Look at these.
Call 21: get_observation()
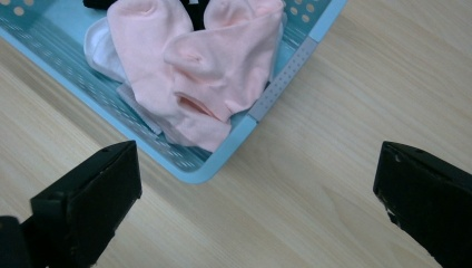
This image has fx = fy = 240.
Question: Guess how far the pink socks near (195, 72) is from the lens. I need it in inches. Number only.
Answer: 8.6

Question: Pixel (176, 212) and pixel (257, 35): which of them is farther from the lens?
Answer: pixel (176, 212)

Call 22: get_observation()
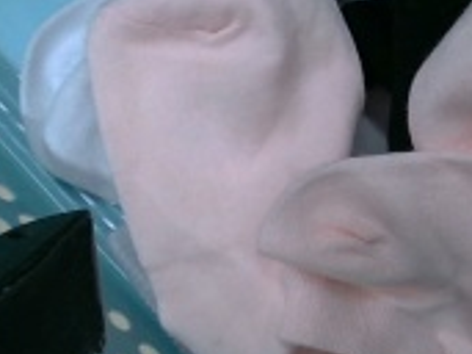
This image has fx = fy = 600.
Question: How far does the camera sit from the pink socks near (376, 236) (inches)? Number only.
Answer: 6.0

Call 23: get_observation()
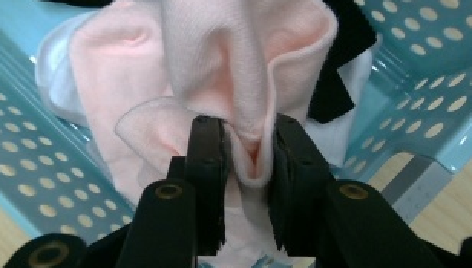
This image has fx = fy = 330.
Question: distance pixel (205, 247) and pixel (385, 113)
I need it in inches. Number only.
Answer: 6.6

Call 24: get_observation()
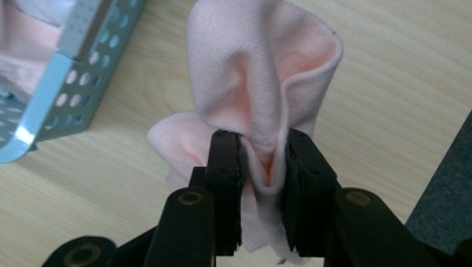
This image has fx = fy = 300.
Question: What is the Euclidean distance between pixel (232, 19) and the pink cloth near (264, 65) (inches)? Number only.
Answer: 0.6

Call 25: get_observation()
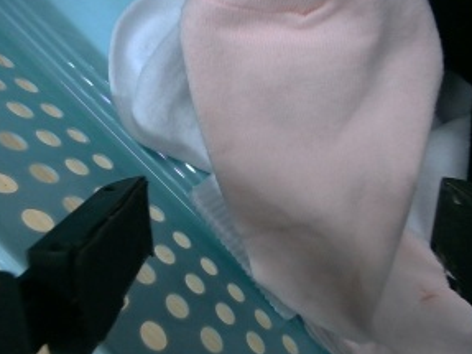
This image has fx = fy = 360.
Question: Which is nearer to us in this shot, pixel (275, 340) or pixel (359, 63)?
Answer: pixel (359, 63)

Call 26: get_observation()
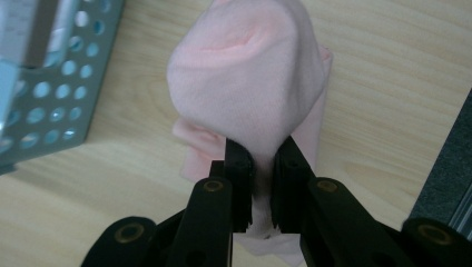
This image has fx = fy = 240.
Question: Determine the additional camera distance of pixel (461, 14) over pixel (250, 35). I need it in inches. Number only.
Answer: 2.7

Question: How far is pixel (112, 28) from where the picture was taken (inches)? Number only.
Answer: 6.7

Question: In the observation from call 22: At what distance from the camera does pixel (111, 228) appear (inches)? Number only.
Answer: 9.0

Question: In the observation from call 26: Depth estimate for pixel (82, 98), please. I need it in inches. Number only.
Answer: 6.6

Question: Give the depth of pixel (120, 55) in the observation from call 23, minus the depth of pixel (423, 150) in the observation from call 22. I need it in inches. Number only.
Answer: 1.3

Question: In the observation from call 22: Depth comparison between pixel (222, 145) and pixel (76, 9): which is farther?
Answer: pixel (76, 9)

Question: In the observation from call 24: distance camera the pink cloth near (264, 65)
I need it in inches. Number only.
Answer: 3.3

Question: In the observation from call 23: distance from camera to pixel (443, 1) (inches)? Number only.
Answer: 5.9

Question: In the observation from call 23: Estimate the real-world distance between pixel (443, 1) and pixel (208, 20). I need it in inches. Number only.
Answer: 4.9

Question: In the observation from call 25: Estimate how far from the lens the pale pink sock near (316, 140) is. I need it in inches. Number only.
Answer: 4.3

